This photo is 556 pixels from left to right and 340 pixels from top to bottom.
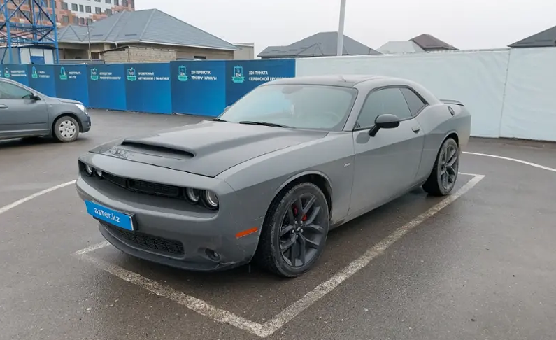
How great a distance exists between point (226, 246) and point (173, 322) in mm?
580

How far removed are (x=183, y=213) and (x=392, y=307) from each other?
5.01 ft

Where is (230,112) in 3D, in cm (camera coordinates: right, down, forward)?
(-50, -61, 451)

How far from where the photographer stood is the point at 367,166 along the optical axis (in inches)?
149

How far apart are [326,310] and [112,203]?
164 cm

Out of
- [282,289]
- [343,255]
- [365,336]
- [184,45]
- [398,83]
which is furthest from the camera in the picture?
[184,45]

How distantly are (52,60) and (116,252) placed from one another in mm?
33983

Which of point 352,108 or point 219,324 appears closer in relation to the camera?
point 219,324

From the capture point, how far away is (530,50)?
31.3 ft

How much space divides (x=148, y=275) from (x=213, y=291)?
0.60 metres

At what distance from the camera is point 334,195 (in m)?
3.50

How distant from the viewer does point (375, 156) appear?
3.88m

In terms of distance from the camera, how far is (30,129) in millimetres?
9136

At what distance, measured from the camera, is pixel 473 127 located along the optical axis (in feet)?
34.3

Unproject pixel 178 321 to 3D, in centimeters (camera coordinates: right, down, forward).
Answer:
(-63, 96, 272)

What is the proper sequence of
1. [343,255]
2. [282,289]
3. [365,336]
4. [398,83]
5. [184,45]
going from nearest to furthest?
[365,336] < [282,289] < [343,255] < [398,83] < [184,45]

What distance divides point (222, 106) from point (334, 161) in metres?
11.6

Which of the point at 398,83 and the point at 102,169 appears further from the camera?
the point at 398,83

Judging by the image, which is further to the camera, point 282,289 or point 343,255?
point 343,255

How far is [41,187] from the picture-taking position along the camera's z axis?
19.5 ft

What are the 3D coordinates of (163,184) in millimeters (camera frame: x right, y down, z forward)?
(-750, 94, 2797)

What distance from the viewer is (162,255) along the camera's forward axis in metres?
2.97

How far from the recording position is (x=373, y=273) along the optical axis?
133 inches
